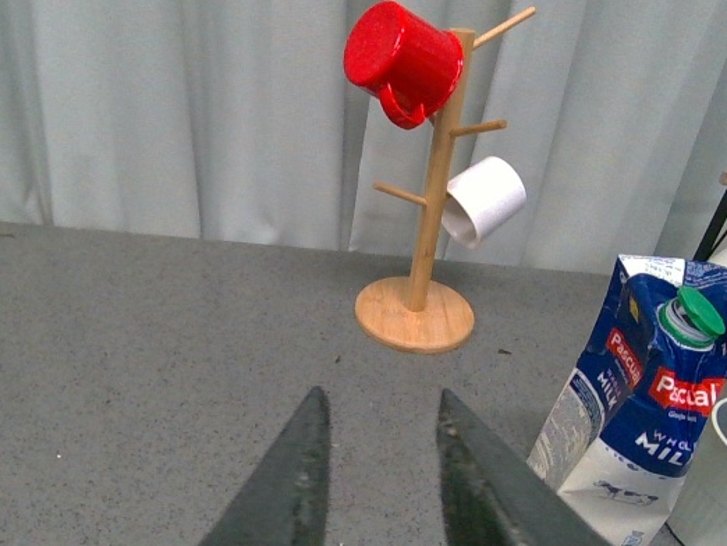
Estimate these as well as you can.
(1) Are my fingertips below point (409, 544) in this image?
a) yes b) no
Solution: b)
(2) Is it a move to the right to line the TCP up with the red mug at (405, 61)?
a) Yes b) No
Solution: a)
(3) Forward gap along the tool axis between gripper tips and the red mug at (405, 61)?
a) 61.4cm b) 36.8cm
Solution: b)
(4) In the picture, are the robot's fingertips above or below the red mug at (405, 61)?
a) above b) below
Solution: b)
